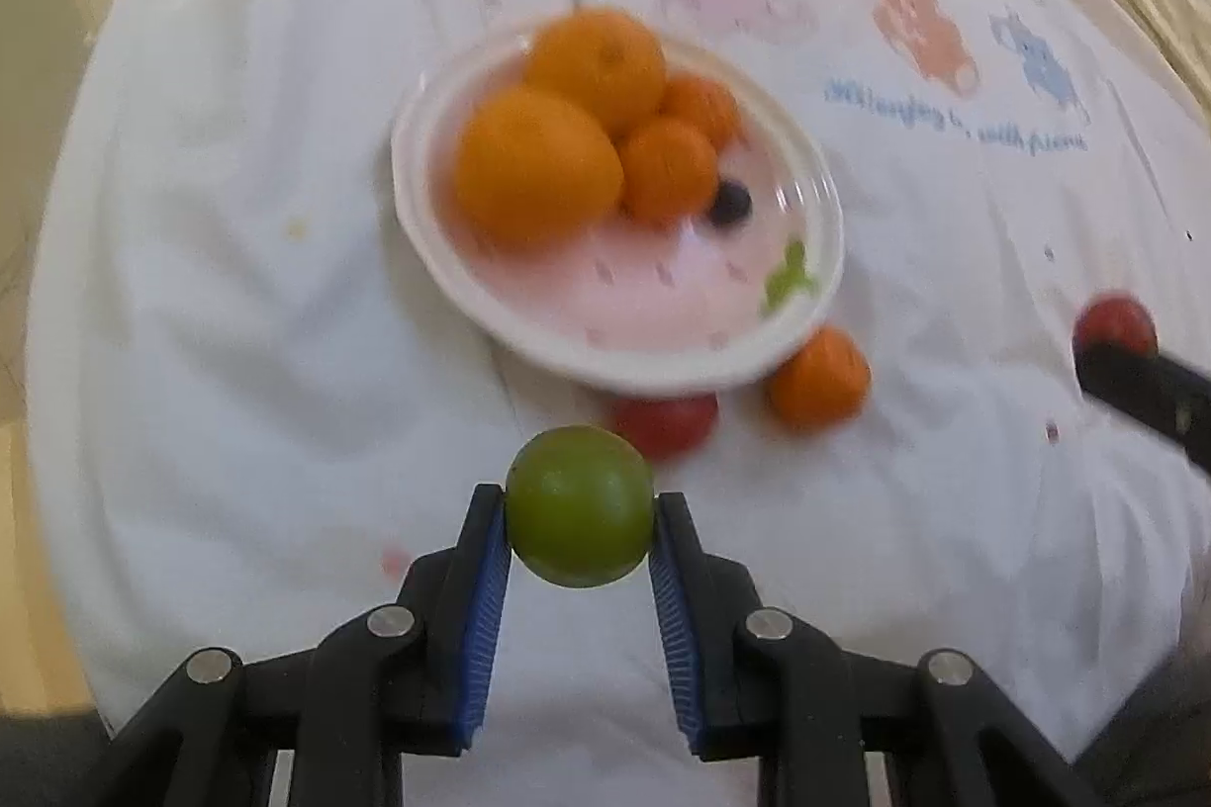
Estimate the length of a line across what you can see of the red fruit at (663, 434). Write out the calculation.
Real size: about 2.4 cm
Opposite edges: (662, 399), (665, 464)
Size in pixels = sqrt((665 - 662)^2 + (464 - 399)^2) = 65 px
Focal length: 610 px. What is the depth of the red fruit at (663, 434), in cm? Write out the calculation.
Distance from the camera = focal length * real size / size in pixels = 610 * 2.4 / 65 = 22.5 cm
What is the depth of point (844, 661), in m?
0.067
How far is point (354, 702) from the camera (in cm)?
6.1
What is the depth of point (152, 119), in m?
0.212
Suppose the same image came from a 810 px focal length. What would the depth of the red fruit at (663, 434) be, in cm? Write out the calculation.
Distance from the camera = focal length * real size / size in pixels = 810 * 2.4 / 65 = 29.9 cm
